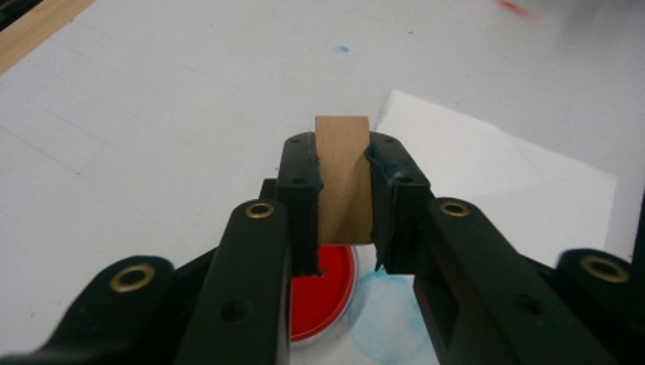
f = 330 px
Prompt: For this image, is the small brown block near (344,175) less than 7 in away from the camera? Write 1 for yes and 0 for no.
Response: 1

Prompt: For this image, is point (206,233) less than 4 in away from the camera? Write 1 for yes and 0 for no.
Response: 0

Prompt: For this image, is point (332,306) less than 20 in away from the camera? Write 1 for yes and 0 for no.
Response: 1

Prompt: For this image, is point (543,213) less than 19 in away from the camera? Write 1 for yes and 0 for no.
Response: 1

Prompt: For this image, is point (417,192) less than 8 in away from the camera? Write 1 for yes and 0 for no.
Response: 1

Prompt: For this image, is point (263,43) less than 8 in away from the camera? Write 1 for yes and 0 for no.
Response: 0

